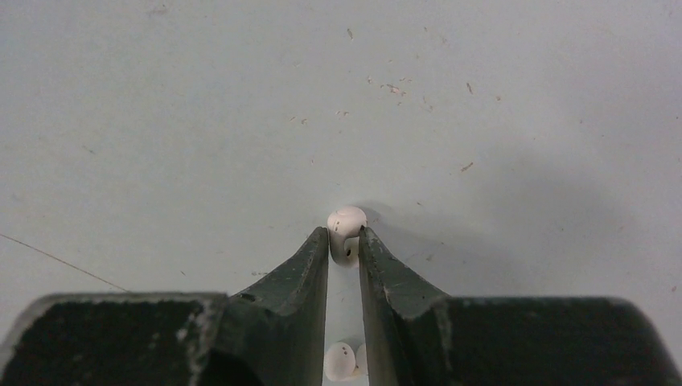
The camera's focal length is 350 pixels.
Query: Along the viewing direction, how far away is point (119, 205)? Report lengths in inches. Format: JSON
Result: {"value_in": 5.0}
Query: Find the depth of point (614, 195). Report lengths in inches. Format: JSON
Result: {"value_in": 8.2}
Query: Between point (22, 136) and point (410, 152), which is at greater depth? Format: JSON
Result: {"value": "point (410, 152)"}
